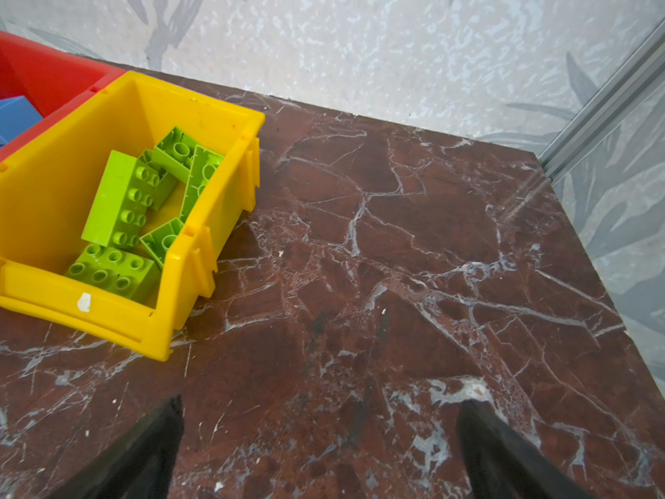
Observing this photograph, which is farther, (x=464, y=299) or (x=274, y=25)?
(x=274, y=25)

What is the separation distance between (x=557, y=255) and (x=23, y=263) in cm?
47.0

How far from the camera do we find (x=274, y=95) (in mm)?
386

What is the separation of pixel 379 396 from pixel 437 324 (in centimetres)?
8.1

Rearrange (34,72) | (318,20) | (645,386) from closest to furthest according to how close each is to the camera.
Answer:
1. (34,72)
2. (645,386)
3. (318,20)

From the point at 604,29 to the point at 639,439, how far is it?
1.310 ft

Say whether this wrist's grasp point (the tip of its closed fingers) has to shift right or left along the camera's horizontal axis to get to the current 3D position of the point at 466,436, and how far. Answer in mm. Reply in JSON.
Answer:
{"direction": "right", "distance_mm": 49}

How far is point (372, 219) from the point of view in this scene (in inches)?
11.76

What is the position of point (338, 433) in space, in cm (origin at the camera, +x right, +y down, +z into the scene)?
(0.3, 11.5, 18.8)

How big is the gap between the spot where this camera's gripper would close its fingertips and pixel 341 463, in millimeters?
115

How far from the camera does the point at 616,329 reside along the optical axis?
0.285m

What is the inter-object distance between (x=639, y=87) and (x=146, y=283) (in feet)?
1.839

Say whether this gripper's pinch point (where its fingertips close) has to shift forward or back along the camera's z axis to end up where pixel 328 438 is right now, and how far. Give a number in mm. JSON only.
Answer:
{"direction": "forward", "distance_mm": 91}

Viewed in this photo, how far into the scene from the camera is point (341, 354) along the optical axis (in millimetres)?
216

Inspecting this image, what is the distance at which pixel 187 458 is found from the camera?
0.163 meters

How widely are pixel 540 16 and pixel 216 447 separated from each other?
19.96 inches

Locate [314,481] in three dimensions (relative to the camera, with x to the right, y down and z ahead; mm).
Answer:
(-12, 133, 171)

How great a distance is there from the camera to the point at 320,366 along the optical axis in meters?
0.208

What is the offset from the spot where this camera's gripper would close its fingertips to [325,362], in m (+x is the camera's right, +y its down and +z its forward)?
(0.001, 0.028, 0.116)

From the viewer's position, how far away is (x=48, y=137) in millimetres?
167

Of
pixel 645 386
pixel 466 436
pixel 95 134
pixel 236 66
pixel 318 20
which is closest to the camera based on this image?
pixel 466 436

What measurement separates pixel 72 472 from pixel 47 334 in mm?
85

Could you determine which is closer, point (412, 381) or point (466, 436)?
point (466, 436)

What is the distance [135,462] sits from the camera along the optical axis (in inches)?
2.66

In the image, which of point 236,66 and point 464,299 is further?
point 236,66

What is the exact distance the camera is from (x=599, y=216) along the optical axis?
1.290ft

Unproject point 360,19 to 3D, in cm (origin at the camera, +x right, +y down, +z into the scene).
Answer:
(3.2, -26.0, 34.4)
